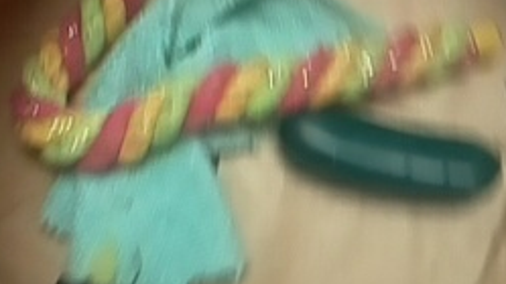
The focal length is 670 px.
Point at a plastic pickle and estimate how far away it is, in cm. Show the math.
Location: (393, 161)
Opposite edges: (276, 133), (492, 184)
Size in pixels = √((492 - 276)² + (184 - 133)²) = 222 px
Real size ≈ 7.7 cm
Depth = focal length × real size / size in pixels = 670 × 7.7 / 222 = 23.2 cm
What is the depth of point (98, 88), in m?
0.23
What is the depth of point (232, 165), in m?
0.23
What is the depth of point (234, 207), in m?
0.23
